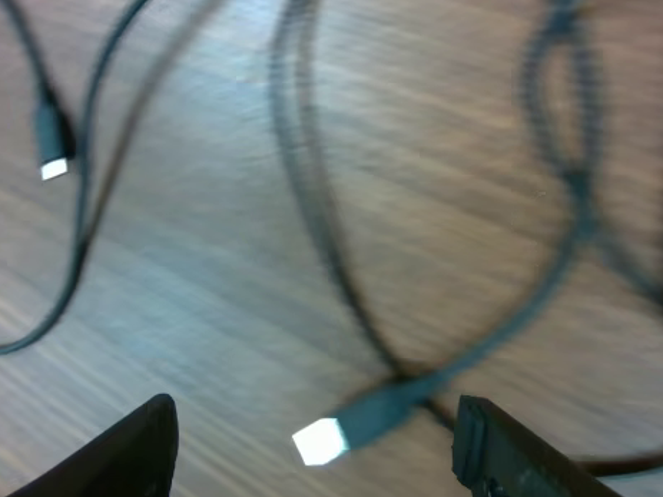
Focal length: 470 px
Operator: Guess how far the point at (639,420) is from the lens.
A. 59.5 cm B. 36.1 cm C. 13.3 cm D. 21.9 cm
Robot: C
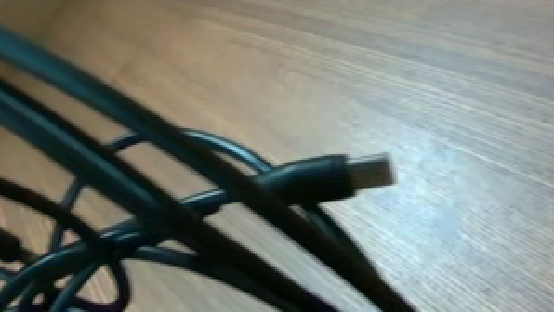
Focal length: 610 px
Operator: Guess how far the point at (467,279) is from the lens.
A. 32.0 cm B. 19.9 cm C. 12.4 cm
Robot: A
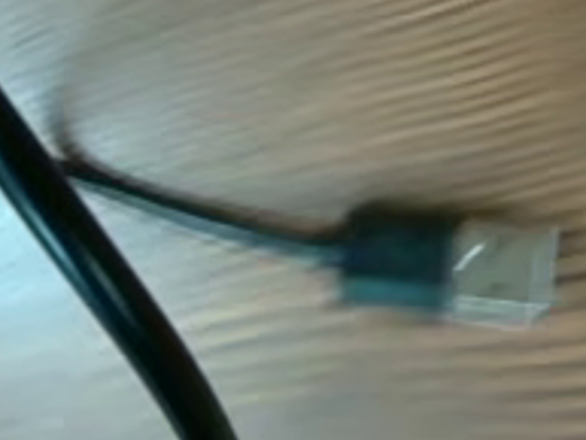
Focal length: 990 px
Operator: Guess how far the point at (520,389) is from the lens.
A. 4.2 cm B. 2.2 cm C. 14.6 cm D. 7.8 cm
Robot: C
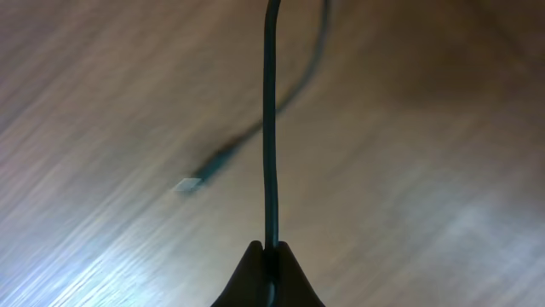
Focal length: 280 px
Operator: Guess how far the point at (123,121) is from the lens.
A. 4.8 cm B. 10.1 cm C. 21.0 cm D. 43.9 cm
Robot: C
